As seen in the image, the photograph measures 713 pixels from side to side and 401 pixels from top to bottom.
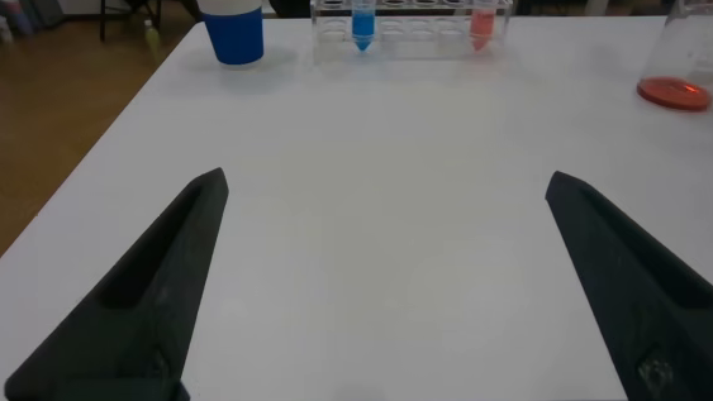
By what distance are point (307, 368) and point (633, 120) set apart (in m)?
0.40

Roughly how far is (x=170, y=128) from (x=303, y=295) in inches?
9.86

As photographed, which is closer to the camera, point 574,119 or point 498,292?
point 498,292

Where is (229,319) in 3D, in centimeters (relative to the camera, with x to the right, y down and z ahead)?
(-7.6, 7.2, 24.6)

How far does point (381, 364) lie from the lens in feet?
0.73

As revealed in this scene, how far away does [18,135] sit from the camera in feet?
5.55

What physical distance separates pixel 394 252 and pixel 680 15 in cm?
36.7

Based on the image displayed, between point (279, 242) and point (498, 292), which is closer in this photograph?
point (498, 292)

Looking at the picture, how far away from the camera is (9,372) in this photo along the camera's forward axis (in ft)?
0.72

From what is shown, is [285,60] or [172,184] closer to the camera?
[172,184]

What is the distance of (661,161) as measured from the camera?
36.2cm

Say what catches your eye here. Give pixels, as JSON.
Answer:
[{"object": "rack", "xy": [414, 10]}, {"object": "beaker", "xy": [699, 49]}]

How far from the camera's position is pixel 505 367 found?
0.22 metres

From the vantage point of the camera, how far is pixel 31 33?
99.38 inches

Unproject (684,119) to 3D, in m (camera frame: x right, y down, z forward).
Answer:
(0.334, -0.082, 0.414)

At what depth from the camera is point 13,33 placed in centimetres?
251.3

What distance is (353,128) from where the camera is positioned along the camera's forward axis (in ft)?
1.32

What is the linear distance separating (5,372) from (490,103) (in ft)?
1.47
